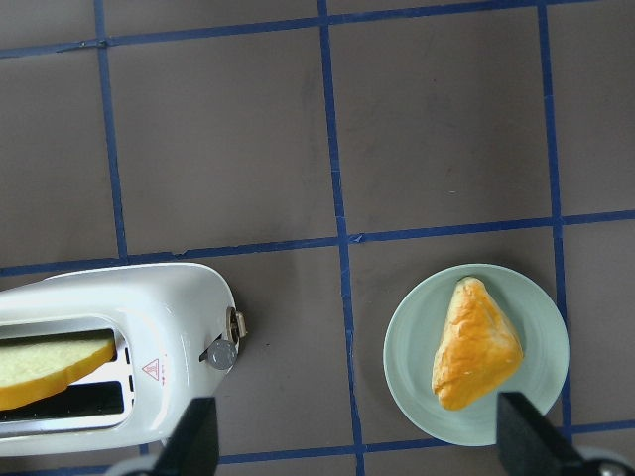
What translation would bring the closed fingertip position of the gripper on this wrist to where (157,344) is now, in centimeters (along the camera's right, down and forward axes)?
(-13.9, 2.4, 19.3)

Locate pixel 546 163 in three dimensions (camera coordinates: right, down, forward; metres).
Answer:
(0.245, -0.079, 0.504)

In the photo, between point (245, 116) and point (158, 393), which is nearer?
point (158, 393)

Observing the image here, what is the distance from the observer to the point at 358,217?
51.0cm

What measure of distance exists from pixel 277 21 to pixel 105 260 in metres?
0.325

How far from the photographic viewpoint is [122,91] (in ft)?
1.648

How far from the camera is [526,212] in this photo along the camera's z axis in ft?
1.666

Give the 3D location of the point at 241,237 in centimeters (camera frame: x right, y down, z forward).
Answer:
(-9.1, 0.3, 51.2)

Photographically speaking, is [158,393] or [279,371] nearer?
[158,393]

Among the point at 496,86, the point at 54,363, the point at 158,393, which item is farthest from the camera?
the point at 496,86

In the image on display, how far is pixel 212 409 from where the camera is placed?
139 millimetres

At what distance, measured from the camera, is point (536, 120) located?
1.646 feet

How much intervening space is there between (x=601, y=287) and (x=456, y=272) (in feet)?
0.550

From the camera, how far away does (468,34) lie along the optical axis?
1.628 feet

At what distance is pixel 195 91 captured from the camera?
502mm

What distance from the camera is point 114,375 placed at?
0.360 metres

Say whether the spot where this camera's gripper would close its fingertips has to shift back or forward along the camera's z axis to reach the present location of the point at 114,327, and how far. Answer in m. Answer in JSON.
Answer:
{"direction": "forward", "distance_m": 0.199}

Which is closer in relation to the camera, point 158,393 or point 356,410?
point 158,393

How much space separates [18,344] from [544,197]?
1.723 feet

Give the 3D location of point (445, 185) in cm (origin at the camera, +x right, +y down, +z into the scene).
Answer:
(13.5, -5.4, 50.7)

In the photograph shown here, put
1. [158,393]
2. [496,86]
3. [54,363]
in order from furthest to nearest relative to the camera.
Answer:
1. [496,86]
2. [158,393]
3. [54,363]

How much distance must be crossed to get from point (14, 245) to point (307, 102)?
0.365 metres

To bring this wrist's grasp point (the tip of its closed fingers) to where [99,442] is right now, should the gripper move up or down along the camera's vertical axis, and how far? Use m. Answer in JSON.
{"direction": "down", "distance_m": 0.104}

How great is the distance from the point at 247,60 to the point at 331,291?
269 mm

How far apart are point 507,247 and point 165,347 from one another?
370 millimetres

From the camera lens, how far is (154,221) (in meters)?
0.512

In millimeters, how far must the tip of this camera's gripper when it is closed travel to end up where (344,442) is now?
406
